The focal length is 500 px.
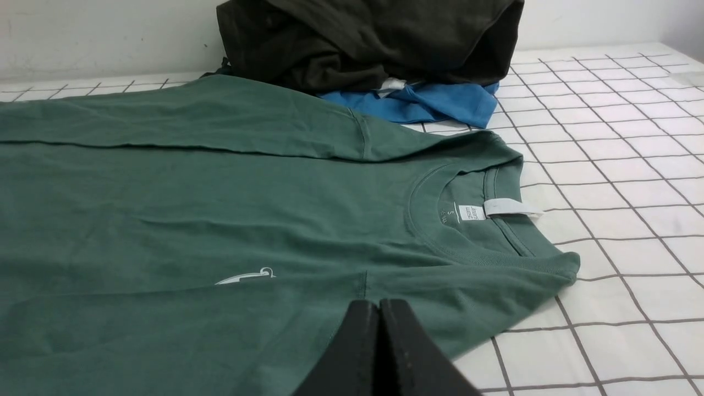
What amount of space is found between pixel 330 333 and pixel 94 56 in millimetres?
614

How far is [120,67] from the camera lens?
72.4 centimetres

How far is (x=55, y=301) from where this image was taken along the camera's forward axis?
0.346m

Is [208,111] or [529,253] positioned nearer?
[529,253]

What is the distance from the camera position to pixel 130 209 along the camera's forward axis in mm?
433

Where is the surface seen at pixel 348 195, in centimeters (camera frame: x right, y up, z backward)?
(-1.3, 1.0, -44.5)

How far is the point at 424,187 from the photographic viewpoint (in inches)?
17.76

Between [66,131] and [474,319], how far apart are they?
1.599ft

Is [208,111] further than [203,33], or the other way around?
[203,33]

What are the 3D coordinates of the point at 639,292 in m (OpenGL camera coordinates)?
(0.190, -0.058, -0.344)

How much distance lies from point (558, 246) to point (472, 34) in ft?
0.898

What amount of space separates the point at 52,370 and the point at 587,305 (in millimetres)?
337

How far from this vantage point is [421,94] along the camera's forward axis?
570 mm

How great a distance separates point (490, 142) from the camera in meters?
0.500

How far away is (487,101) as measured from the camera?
0.569 metres

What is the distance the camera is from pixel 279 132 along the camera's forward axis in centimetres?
53.5

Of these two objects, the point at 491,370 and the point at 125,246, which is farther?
the point at 125,246
